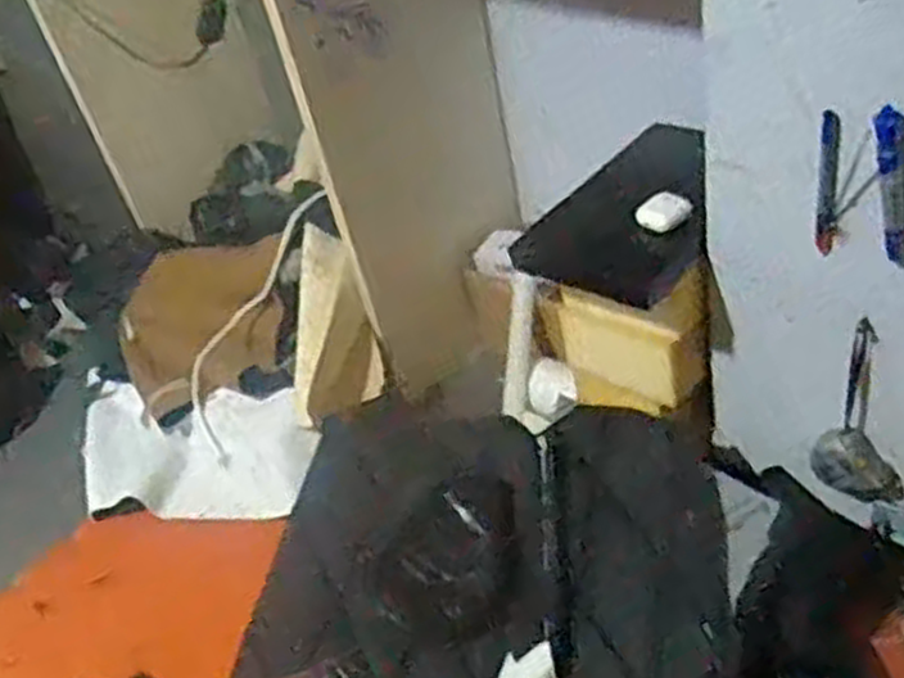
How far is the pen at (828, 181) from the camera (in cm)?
83.5
